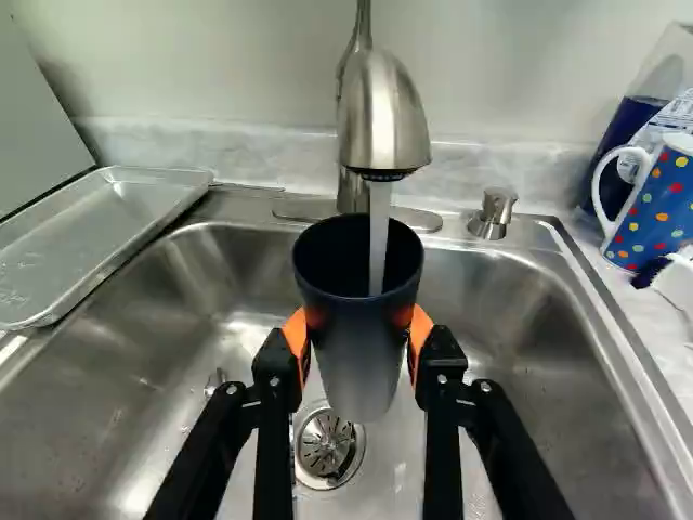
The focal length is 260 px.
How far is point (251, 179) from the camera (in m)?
0.470
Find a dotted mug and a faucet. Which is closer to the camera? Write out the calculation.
Dotted mug: pixel (651, 226), depth ≈ 28.1 cm
Faucet: pixel (383, 141), depth ≈ 12.7 cm
Comparison: 12.7 < 28.1
Closer: faucet
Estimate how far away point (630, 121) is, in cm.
29.1
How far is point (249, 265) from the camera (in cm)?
43.0
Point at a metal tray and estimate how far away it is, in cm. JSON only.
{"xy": [61, 246], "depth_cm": 34.3}
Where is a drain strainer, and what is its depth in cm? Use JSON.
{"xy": [328, 443], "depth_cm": 38.0}
